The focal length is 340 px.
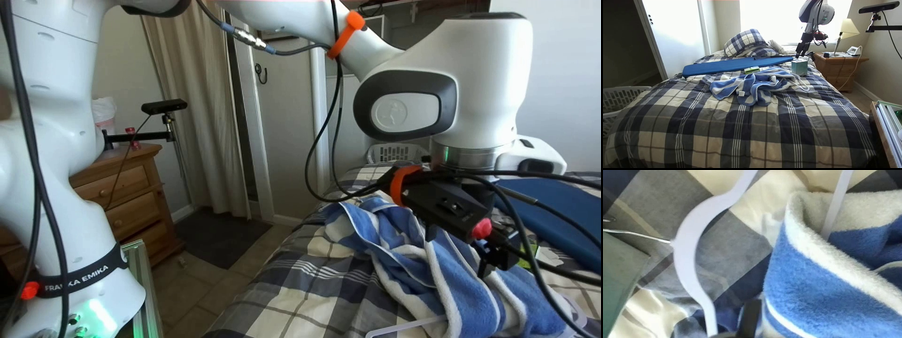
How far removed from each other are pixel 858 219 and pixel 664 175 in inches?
7.55

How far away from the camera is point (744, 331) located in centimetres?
12.8

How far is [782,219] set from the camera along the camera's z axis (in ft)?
1.167

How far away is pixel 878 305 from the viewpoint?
1.017 feet

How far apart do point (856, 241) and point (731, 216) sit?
130mm

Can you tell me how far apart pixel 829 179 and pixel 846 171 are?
0.081ft

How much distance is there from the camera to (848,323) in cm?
31.2

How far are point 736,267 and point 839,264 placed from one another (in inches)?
5.05

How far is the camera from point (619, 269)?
34.7 cm

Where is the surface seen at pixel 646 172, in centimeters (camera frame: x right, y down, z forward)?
(-9.9, -7.7, 33.9)

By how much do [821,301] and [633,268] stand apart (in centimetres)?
19.3

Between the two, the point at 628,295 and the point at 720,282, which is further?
the point at 720,282

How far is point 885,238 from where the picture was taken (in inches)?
13.13

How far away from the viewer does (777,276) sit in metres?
0.326

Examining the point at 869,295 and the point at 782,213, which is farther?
the point at 782,213

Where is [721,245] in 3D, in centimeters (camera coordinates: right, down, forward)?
(-3.3, -0.8, 37.0)

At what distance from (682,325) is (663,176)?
0.637 feet

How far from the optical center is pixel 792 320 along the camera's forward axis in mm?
326

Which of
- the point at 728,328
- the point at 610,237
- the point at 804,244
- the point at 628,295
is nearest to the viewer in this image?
the point at 804,244

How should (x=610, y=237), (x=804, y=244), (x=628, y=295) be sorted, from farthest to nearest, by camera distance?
1. (x=610, y=237)
2. (x=628, y=295)
3. (x=804, y=244)

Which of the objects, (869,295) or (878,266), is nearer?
(869,295)

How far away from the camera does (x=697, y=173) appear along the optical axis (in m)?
0.336

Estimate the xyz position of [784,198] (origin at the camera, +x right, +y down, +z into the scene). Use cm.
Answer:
(3.3, -5.6, 34.8)
